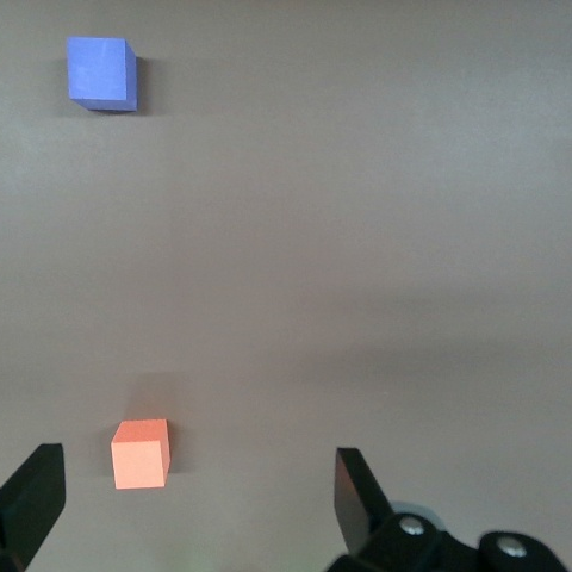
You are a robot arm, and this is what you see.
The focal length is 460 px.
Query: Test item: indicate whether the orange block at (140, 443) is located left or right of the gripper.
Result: Left.
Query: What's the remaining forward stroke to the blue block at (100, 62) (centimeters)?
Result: 34.2 centimeters.
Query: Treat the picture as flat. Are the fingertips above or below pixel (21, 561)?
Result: Above.
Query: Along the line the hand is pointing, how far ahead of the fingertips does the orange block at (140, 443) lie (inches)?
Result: 14.9 inches.
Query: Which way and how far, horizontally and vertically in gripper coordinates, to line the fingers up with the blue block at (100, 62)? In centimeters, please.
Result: 12.4 centimeters to the left; 25.5 centimeters up.
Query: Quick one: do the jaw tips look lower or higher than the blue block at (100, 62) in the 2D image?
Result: Lower.
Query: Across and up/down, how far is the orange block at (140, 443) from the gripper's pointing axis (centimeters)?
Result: 10.0 centimeters to the left; 17.4 centimeters down.
